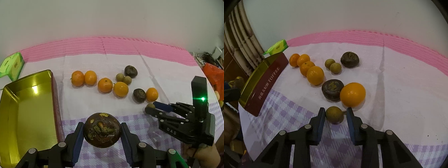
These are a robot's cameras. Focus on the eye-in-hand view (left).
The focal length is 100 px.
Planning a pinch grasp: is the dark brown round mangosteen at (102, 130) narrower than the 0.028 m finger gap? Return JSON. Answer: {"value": false}
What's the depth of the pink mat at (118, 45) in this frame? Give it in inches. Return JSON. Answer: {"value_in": 16.0}
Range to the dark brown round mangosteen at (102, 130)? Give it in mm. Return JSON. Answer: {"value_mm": 99}
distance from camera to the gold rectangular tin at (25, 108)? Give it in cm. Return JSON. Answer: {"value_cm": 23.3}
